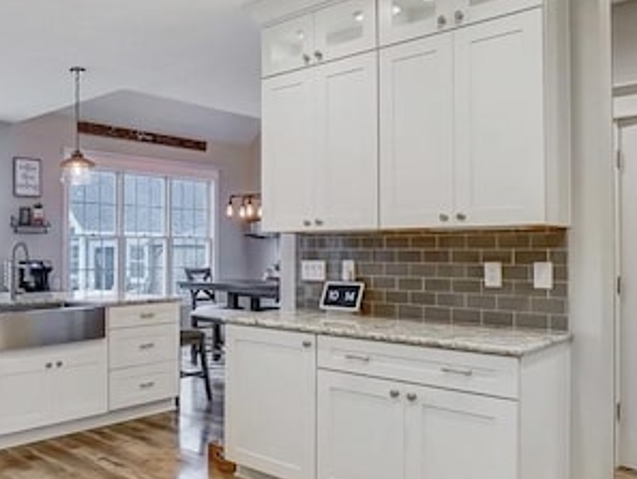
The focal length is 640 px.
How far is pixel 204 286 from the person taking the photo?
709cm

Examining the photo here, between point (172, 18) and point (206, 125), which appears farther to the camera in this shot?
point (206, 125)

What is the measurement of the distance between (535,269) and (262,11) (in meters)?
1.96

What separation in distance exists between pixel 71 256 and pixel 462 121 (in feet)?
18.5

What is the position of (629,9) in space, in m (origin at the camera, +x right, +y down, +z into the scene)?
(1.61, -1.22, 3.88)

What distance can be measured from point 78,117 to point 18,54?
2.49m

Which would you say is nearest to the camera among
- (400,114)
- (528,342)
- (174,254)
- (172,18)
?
(528,342)

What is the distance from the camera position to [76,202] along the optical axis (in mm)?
7352

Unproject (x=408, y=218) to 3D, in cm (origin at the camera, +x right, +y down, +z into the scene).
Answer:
(39, -9, 312)

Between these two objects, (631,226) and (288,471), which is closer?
(288,471)

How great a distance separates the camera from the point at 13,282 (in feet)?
20.0

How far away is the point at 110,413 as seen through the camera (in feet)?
14.0

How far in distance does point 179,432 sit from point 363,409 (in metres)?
1.85

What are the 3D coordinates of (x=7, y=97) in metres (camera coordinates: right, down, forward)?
(-2.83, -1.30, 5.45)

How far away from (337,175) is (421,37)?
29.2 inches

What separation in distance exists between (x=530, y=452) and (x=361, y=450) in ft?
2.22

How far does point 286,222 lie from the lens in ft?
11.7

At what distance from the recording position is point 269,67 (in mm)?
3640

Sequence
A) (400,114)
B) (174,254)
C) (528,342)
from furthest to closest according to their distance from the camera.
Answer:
(174,254) → (400,114) → (528,342)

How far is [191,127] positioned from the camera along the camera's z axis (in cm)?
875

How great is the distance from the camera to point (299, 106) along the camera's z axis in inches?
138

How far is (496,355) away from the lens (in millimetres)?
2544

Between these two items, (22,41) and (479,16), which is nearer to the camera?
(479,16)
